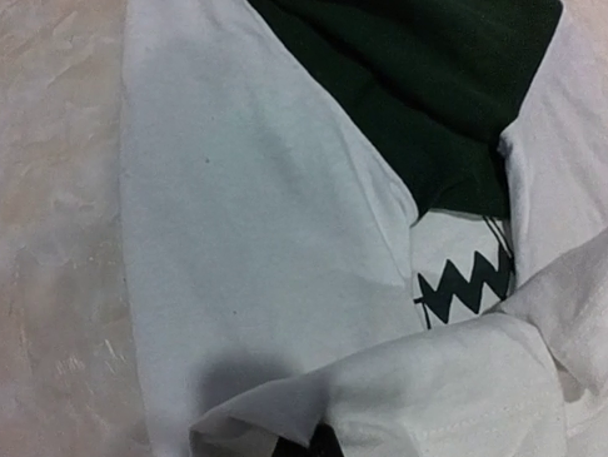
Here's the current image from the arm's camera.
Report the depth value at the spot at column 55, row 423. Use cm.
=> About 13.2 centimeters.
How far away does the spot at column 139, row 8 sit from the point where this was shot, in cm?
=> About 18.7 centimeters.
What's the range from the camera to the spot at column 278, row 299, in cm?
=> About 16.0 centimeters.
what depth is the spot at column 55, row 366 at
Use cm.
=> About 13.9 centimeters.
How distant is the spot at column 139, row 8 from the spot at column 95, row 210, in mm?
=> About 109 millimeters.
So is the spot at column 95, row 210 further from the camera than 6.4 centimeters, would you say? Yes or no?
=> Yes.
